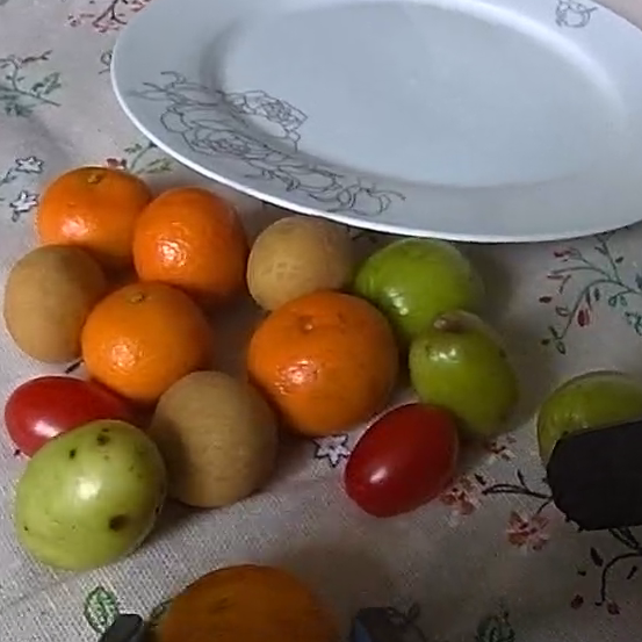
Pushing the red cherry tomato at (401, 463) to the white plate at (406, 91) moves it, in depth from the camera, farther
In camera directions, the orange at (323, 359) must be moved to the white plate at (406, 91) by 4cm to the right, 10cm up and 9cm forward.
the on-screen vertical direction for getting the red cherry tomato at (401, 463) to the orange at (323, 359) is up
